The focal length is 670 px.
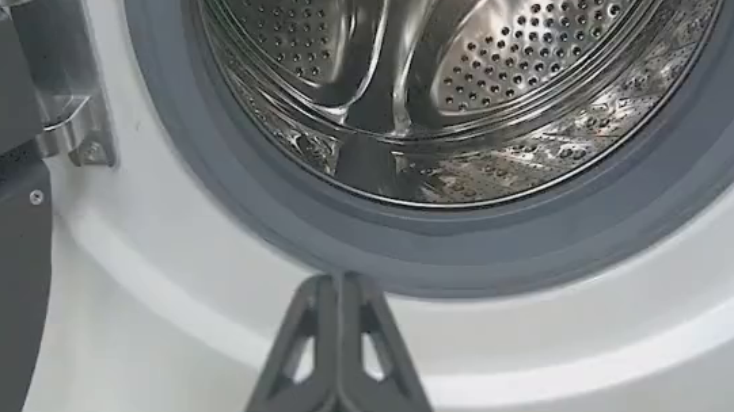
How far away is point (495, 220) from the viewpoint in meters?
0.458

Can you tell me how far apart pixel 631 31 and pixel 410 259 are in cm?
42.9

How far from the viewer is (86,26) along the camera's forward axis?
33.1cm

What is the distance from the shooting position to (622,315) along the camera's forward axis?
1.382 feet

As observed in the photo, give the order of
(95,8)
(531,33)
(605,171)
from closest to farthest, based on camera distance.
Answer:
1. (95,8)
2. (605,171)
3. (531,33)

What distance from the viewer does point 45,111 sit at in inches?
13.49

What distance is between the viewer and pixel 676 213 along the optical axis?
1.235 feet

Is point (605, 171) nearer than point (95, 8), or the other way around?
point (95, 8)

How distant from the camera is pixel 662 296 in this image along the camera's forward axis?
411mm

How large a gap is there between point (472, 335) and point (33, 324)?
26.4cm

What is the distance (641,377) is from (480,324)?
109 mm

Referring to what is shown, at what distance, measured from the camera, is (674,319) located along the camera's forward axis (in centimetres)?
41.9

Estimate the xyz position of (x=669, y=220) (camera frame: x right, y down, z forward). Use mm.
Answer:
(172, 9, 380)

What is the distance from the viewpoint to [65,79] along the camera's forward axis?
1.124 ft

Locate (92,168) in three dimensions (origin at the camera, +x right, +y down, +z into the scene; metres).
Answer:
(-0.158, -0.021, 0.377)

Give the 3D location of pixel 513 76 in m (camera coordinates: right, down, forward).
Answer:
(0.153, -0.136, 0.717)

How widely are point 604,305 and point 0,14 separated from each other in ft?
1.200

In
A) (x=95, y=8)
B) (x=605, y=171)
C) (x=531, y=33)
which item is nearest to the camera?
(x=95, y=8)

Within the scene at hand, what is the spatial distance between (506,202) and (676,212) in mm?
127

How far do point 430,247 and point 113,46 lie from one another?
22.5cm

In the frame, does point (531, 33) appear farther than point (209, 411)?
Yes

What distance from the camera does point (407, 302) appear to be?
42.2 centimetres

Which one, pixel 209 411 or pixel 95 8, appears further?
pixel 209 411
